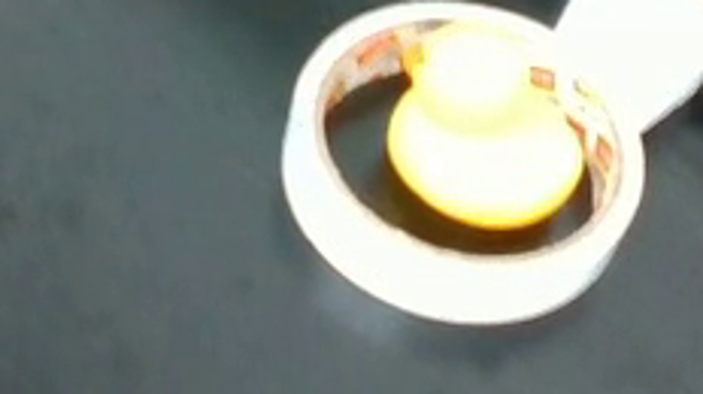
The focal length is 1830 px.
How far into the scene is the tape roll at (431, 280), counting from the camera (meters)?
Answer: 0.460m
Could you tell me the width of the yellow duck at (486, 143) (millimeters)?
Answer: 43mm
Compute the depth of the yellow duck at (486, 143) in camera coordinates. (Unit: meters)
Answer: 0.474m
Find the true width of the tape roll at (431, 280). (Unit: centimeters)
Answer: 9.2cm
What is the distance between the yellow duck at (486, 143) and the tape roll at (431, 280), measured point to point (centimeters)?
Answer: 4.0cm
